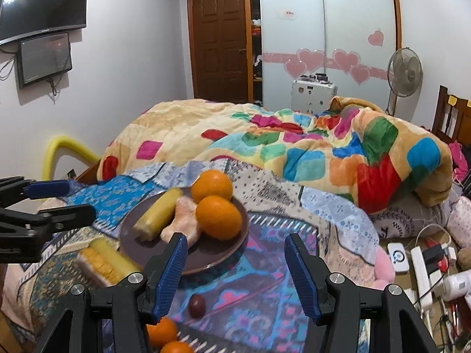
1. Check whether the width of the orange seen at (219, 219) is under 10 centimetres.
yes
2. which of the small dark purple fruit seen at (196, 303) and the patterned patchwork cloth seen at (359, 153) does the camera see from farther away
The patterned patchwork cloth is the more distant one.
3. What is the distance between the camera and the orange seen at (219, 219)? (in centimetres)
Around 24.5 centimetres.
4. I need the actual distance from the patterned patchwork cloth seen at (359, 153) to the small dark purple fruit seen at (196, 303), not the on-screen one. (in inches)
Looks like 23.3 inches.
